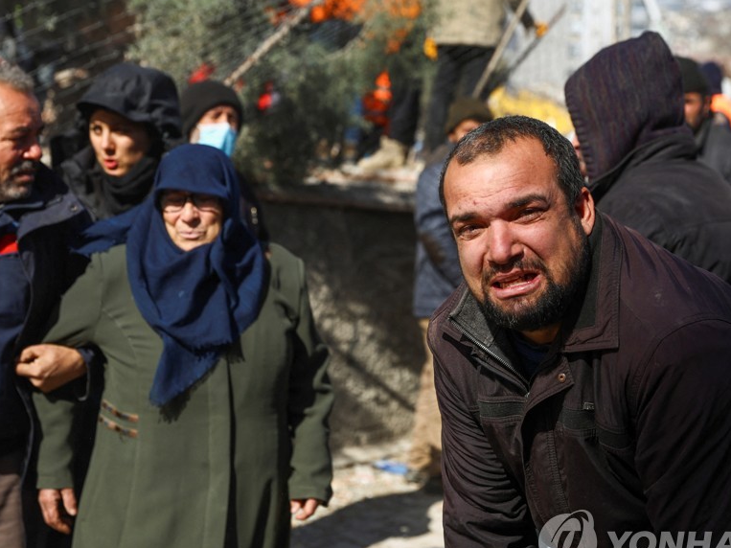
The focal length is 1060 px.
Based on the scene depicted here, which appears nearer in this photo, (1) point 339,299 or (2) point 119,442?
(2) point 119,442

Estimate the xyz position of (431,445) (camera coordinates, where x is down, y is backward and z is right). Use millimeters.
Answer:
(965, -5965, 371)

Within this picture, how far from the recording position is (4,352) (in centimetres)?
317

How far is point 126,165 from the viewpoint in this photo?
3.95 meters

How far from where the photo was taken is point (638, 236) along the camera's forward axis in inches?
84.0

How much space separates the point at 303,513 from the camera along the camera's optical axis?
11.2ft

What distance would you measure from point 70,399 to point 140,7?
9.65ft

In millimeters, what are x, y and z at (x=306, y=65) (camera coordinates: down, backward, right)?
(-1151, -5874, -328)

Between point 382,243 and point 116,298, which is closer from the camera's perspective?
point 116,298

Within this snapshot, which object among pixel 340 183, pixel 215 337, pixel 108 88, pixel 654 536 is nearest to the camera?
pixel 654 536

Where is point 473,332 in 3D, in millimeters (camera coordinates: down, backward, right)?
(119, -2144, 219)

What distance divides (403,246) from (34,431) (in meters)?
3.64

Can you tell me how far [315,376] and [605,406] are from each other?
168 centimetres

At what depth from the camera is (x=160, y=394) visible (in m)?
3.13

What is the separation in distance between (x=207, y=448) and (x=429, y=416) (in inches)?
112

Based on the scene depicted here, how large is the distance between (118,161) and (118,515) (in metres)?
1.37

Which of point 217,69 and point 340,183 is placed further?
point 340,183

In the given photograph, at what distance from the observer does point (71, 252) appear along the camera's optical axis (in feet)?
11.0

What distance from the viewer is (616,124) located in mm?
3082

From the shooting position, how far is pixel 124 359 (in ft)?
10.6

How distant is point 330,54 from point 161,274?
10.4 ft

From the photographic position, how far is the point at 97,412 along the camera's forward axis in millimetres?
3396

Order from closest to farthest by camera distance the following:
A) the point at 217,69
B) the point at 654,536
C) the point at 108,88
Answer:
the point at 654,536 → the point at 108,88 → the point at 217,69
